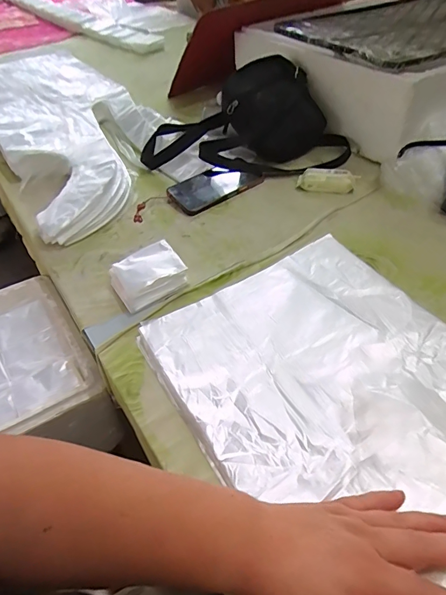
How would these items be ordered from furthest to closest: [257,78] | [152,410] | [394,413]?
[257,78] > [152,410] > [394,413]

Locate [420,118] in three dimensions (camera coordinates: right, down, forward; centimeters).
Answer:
(32.4, -29.4, 67.7)

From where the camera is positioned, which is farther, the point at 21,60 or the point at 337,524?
the point at 21,60

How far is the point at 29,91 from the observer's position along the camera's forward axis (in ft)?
3.333

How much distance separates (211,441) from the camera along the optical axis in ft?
1.308

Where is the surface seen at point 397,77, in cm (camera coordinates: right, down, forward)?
(27.1, -34.2, 64.1)

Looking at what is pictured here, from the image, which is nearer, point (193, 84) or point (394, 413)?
point (394, 413)

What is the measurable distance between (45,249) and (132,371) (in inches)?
11.21

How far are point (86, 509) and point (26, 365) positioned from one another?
13.80 inches

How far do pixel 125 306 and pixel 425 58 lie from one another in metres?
0.594

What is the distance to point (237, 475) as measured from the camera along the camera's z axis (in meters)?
0.375

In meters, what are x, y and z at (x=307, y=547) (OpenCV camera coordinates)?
(0.058, 0.170, 0.281)

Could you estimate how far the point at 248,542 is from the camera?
0.918 feet

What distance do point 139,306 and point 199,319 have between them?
0.084 metres

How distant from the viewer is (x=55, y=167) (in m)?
0.745

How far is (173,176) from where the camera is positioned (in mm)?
773

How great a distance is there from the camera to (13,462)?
287mm

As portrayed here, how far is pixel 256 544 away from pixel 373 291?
0.342m

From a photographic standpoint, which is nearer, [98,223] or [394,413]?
[394,413]

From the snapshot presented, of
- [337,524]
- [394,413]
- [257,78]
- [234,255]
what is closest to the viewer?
[337,524]

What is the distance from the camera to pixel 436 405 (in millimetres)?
390

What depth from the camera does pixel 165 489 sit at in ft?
0.967

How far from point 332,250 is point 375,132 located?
11.52 inches
